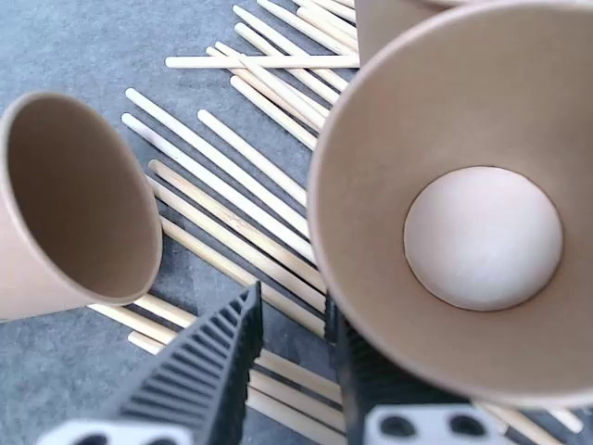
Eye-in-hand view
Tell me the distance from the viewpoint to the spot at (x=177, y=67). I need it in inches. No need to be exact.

The camera is 9 inches from the spot at (x=177, y=67).

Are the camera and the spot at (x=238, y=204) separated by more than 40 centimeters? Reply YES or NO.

NO

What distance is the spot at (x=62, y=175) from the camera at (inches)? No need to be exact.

Roughly 6 inches from the viewpoint.

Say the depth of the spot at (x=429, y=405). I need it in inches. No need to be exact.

The camera is 3 inches from the spot at (x=429, y=405).

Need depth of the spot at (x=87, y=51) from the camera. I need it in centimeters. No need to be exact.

Estimated at 23 centimeters.

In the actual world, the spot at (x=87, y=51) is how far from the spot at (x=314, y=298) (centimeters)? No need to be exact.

approx 19 centimeters

